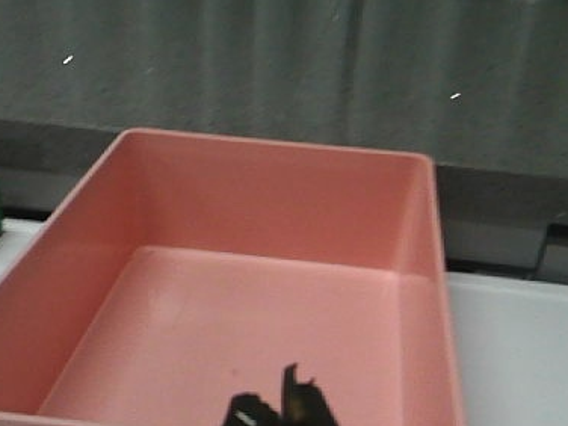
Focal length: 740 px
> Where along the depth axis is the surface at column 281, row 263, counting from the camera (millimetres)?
603 mm
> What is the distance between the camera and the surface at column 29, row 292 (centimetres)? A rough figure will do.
42 cm
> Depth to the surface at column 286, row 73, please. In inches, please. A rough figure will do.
30 in
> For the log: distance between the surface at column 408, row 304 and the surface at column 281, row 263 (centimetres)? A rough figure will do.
13 cm
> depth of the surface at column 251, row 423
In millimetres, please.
98 mm
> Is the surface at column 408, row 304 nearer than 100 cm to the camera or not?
yes
